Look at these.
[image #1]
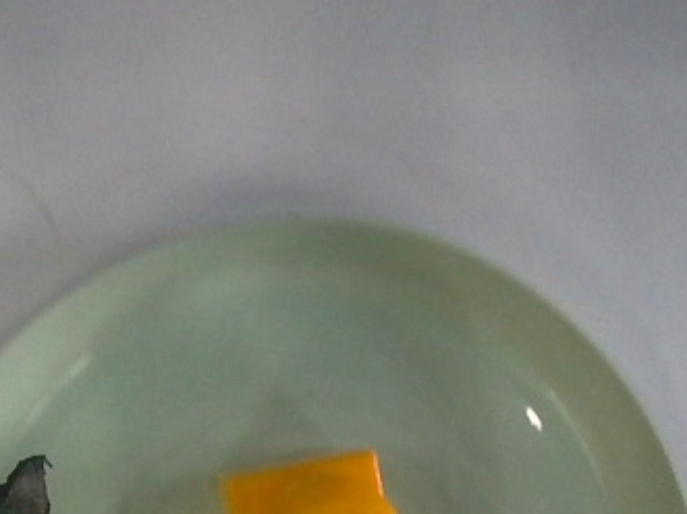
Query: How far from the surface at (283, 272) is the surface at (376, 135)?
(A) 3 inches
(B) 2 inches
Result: (B)
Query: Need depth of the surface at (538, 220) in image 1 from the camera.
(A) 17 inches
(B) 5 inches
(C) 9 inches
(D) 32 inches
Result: (C)
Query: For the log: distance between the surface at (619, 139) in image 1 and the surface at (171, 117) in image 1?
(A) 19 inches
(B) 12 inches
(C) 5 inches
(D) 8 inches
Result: (C)
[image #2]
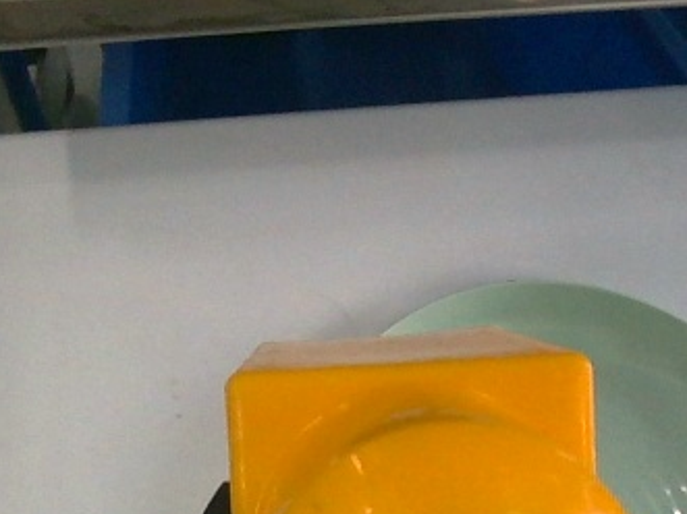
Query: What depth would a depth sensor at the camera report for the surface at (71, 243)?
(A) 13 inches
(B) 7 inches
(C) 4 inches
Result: (A)
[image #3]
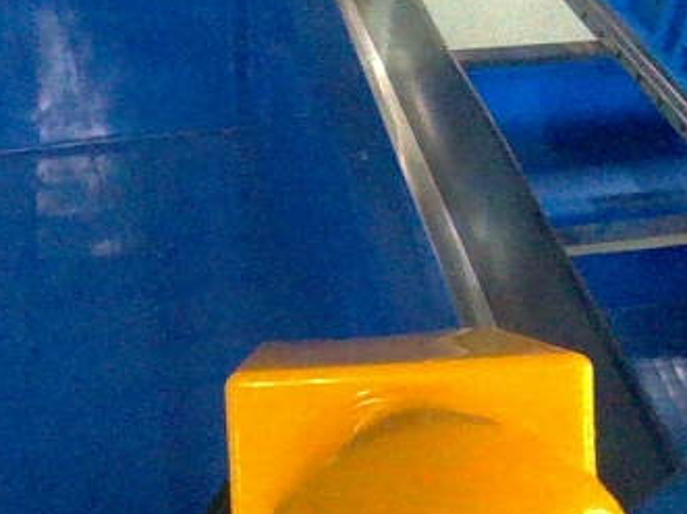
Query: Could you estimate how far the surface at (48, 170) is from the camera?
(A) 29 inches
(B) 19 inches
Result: (B)
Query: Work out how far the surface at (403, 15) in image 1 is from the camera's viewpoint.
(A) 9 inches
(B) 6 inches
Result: (A)
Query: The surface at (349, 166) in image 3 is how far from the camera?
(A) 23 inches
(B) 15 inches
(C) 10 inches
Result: (C)
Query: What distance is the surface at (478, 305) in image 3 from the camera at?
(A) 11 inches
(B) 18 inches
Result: (B)
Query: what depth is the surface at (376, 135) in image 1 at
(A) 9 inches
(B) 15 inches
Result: (A)
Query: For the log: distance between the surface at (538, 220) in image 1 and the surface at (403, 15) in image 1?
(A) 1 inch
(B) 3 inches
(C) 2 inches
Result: (B)
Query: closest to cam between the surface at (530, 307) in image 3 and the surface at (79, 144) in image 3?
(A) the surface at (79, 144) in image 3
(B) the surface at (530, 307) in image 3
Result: (B)
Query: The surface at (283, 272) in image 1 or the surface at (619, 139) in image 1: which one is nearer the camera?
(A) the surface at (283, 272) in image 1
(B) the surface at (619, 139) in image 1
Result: (A)
